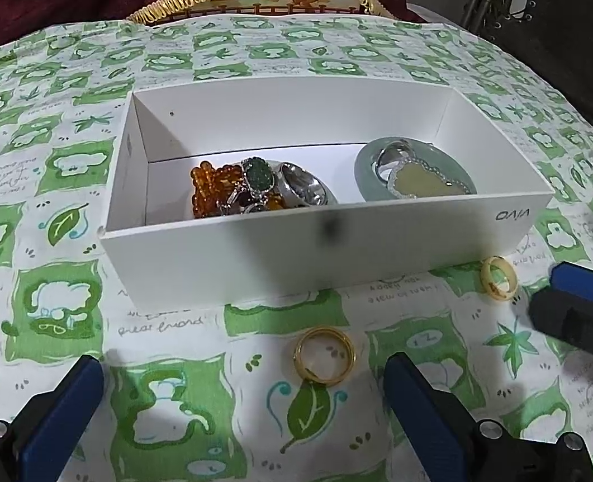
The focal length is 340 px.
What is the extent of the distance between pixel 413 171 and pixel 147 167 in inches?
5.35

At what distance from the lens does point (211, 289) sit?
0.371ft

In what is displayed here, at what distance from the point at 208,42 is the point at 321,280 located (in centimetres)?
28.5

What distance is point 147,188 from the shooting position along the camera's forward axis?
0.518 ft

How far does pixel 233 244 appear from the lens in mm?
99

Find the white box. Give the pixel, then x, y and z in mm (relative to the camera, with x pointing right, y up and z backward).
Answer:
[243,261], at (-16, -6, -106)

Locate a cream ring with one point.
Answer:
(499, 278)

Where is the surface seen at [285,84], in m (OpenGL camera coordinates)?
(-0.003, 0.078, -0.159)

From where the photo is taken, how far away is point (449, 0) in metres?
0.65

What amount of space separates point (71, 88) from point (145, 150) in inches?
6.10

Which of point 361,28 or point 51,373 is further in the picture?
point 361,28

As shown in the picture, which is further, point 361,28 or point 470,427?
point 361,28

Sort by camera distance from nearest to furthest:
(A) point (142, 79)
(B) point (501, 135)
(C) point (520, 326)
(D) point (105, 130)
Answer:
(C) point (520, 326) → (B) point (501, 135) → (D) point (105, 130) → (A) point (142, 79)

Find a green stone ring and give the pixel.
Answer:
(257, 177)

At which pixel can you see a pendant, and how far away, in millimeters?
(422, 180), 159 millimeters

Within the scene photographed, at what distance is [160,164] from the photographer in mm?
170

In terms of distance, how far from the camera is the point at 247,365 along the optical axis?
0.11 m

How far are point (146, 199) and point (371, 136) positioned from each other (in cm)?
13.0

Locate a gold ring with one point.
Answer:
(325,356)

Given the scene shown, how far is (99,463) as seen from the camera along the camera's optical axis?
0.08 m

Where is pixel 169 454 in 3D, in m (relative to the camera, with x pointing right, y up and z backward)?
(-0.037, -0.067, -0.087)

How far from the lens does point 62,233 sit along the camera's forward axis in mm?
132

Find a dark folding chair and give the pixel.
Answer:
(579,20)
